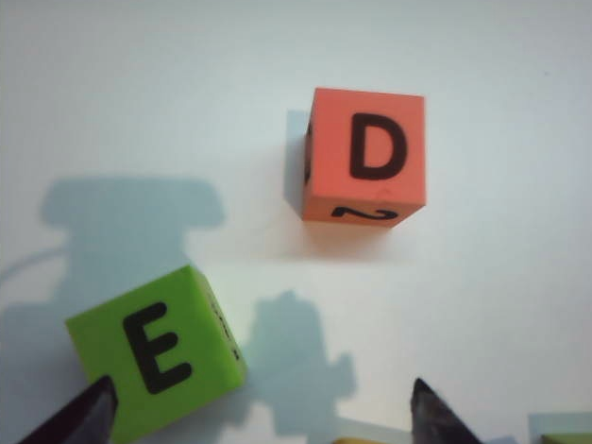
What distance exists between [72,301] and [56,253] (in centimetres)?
2.6

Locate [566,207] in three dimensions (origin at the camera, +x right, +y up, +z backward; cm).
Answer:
(15.3, 0.8, -24.1)

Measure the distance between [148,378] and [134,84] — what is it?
0.524ft

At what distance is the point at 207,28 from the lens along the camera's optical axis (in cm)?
25.0

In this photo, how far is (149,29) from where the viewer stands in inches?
9.75

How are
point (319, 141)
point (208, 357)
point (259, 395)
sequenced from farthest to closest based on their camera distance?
point (259, 395) → point (319, 141) → point (208, 357)

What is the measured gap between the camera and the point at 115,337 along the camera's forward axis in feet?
0.528

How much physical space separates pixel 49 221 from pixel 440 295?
0.204m

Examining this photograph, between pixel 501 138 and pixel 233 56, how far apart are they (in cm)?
16.2

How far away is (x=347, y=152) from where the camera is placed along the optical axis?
18.5 centimetres

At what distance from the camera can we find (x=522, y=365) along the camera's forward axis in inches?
8.65

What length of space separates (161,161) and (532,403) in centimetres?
22.9

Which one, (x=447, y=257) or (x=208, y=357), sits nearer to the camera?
(x=208, y=357)

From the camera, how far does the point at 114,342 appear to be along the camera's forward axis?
0.160 metres

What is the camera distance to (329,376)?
21.1cm

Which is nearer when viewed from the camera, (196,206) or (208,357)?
(208,357)

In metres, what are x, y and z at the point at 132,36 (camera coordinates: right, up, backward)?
(-0.092, 0.105, -0.246)

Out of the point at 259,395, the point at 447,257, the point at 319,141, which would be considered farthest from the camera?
the point at 447,257

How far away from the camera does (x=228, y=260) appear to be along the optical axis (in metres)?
0.221

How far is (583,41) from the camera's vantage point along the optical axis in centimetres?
26.7

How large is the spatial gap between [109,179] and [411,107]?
156 millimetres

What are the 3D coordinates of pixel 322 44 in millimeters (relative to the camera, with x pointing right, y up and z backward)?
(16, 104, -253)

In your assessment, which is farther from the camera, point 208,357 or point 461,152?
point 461,152
